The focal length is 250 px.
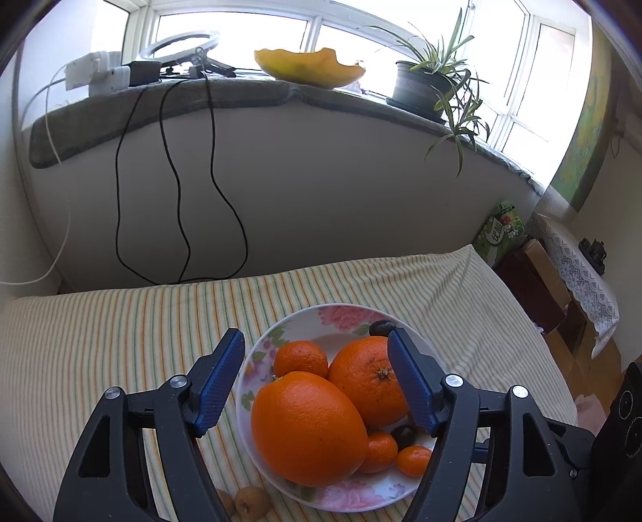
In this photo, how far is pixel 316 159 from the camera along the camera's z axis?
368mm

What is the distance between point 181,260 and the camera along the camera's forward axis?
37.9cm

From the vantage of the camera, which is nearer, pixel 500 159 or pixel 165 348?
pixel 165 348

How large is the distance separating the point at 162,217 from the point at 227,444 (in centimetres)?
31.4

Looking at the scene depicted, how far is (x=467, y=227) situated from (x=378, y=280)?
57.9 centimetres

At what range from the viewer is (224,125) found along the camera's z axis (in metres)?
0.274

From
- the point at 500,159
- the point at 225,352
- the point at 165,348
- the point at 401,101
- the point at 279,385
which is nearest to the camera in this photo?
the point at 225,352

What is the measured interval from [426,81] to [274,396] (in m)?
0.551

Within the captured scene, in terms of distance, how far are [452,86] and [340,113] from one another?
0.658 feet

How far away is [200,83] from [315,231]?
33.8 cm

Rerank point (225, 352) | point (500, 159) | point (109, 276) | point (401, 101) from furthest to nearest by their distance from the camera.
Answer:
point (500, 159) → point (401, 101) → point (109, 276) → point (225, 352)

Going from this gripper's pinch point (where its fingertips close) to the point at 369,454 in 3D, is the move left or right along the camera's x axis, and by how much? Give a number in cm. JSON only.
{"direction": "right", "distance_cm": 3.6}

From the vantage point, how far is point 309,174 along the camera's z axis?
1.252 ft

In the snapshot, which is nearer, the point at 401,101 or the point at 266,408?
the point at 266,408

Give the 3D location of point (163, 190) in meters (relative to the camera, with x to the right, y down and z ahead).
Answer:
(-0.215, -0.107, 0.287)

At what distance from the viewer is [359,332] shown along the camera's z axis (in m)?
0.221

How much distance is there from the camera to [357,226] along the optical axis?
0.509 meters

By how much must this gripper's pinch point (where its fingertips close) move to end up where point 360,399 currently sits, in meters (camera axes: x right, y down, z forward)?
(0.029, 0.053, 0.013)

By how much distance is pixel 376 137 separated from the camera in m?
0.371

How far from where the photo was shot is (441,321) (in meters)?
0.278

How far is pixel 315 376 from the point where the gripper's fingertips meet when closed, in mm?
29

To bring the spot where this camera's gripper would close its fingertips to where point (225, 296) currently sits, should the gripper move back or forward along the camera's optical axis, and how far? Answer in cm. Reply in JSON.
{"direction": "forward", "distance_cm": 11.0}

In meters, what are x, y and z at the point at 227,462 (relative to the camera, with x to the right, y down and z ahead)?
(-0.067, 0.147, 0.132)

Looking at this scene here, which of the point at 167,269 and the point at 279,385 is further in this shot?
the point at 167,269

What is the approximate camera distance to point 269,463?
104 millimetres

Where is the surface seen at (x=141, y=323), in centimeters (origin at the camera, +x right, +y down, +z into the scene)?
(-17.0, 5.5, 19.0)

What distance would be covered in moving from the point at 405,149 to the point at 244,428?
479 millimetres
